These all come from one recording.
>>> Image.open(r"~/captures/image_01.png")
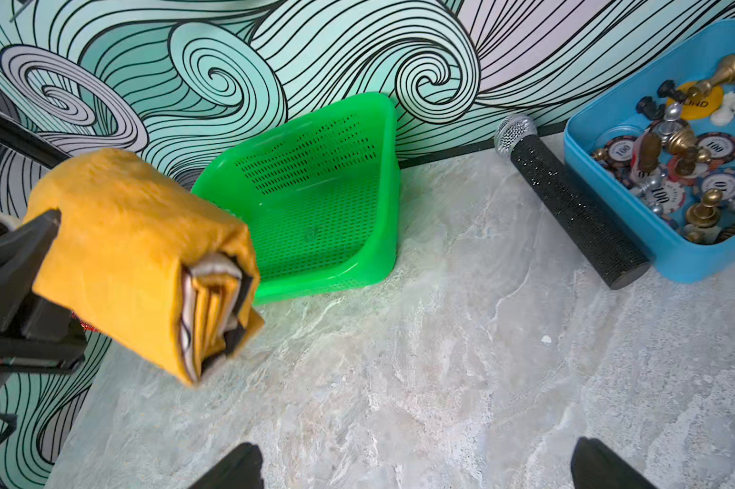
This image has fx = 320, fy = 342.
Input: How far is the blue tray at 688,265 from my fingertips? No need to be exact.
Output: Estimated at 288 mm.
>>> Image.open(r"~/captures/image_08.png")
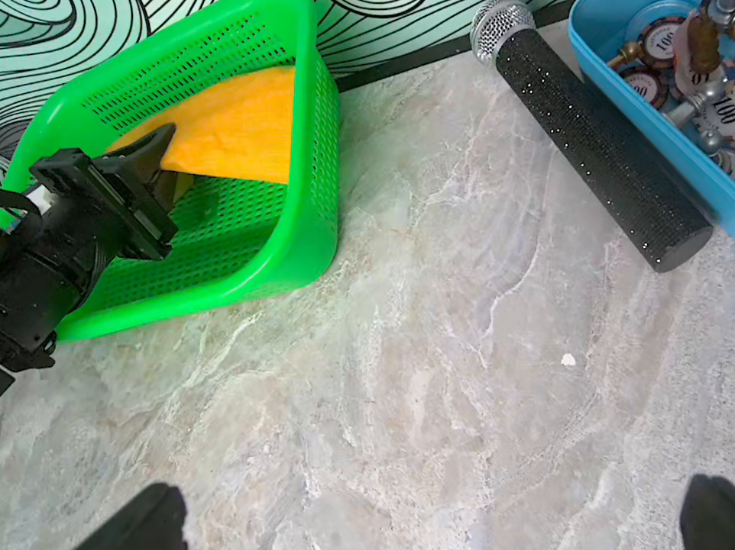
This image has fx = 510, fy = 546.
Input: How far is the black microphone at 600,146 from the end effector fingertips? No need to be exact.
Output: Around 260 mm to the black microphone at 600,146.
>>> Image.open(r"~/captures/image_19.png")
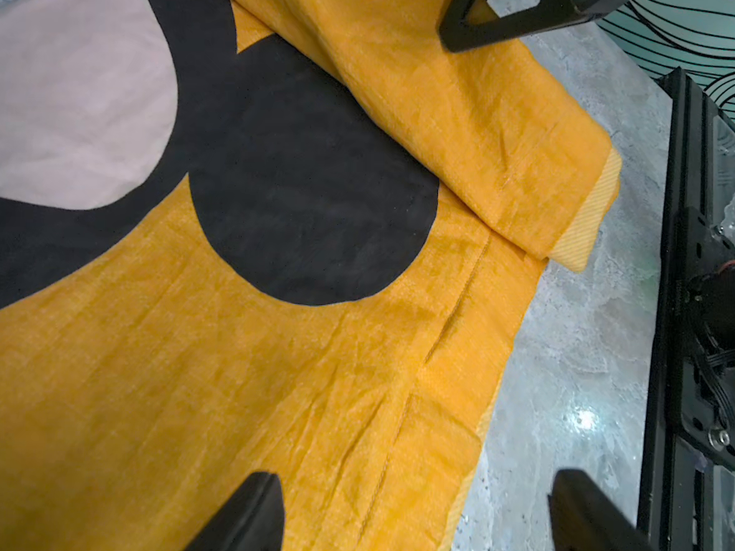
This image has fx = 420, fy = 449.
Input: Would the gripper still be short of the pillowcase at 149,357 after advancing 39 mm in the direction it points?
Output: yes
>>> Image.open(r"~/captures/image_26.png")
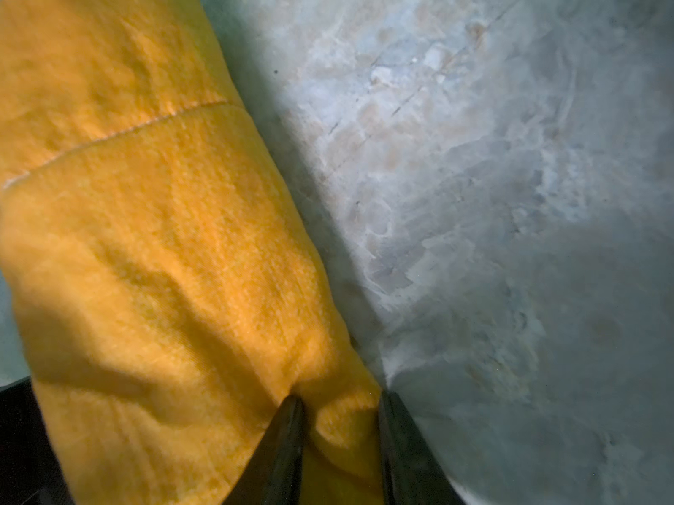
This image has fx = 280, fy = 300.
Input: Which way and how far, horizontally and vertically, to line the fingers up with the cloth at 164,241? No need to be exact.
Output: Jog 51 mm to the left and 52 mm up.
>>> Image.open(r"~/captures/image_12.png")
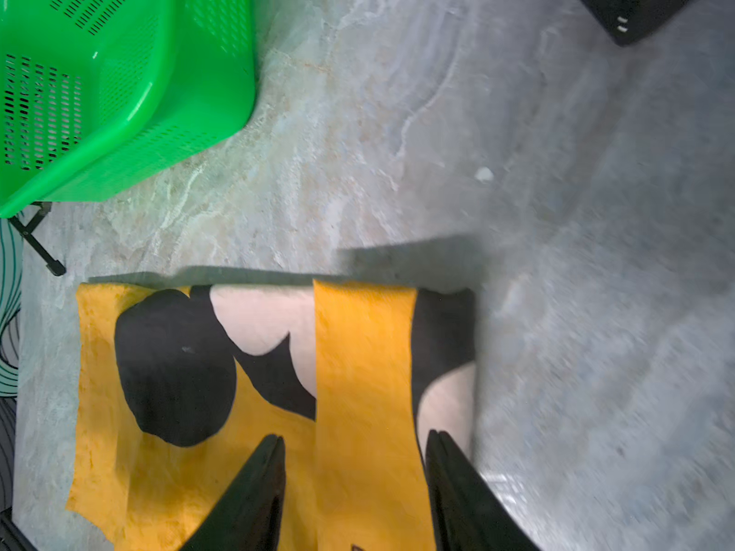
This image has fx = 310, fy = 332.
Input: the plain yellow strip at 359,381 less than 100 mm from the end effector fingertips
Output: yes
